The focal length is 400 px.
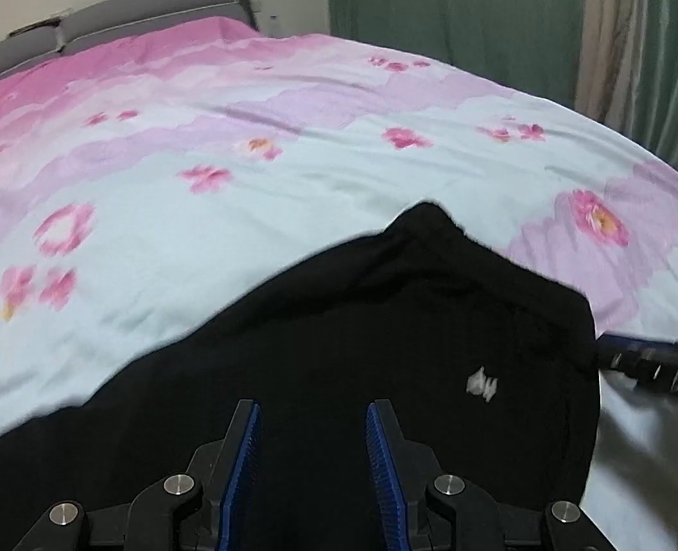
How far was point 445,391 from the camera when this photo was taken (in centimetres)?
20.9

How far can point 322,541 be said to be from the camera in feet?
0.49

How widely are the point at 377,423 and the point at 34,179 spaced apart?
0.51 metres

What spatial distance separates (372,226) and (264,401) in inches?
7.32

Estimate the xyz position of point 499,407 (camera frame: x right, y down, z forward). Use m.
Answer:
(0.092, 0.072, 0.201)

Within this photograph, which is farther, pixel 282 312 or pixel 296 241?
pixel 296 241

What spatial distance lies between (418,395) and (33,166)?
0.56 metres

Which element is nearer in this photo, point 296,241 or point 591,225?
point 296,241

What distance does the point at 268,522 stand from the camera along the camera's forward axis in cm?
15.4

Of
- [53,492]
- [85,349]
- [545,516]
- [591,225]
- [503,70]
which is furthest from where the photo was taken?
[503,70]

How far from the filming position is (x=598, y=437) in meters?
0.19

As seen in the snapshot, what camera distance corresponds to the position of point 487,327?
0.795ft

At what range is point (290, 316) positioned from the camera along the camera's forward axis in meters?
0.24

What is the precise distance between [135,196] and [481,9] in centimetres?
169.3

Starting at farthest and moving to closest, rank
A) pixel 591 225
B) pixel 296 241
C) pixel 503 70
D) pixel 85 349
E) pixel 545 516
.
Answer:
pixel 503 70
pixel 591 225
pixel 296 241
pixel 85 349
pixel 545 516

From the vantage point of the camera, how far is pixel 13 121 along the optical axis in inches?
28.39

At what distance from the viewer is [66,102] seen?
2.349ft

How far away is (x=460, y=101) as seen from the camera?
0.57m

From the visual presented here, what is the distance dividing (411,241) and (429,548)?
0.748ft

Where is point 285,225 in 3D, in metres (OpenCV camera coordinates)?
(-0.044, -0.042, 0.324)

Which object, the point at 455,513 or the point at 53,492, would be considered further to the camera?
the point at 53,492

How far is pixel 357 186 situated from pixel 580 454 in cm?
29.6

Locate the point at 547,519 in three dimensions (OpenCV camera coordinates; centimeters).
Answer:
(4.5, 4.9, 6.2)
